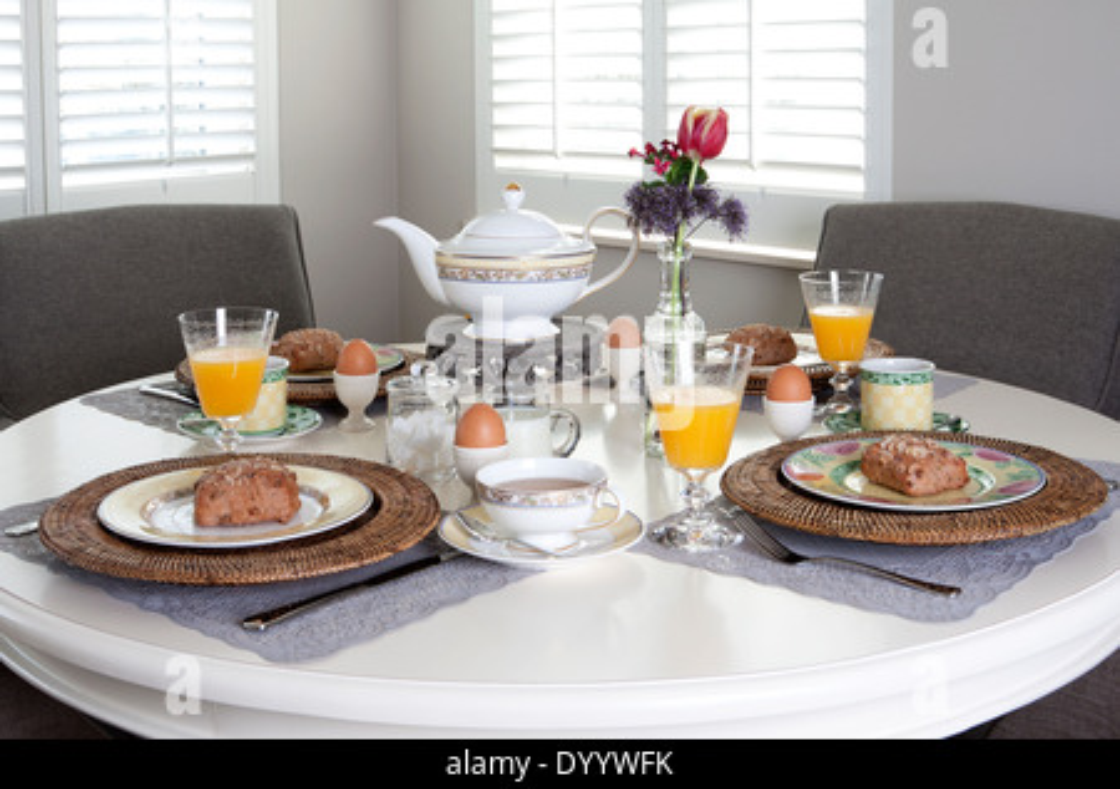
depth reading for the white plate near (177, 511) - 5.7 feet.
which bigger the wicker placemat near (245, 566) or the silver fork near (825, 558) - The wicker placemat.
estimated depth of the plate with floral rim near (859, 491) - 5.9 feet.
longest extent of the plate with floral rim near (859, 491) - 0.7 feet.
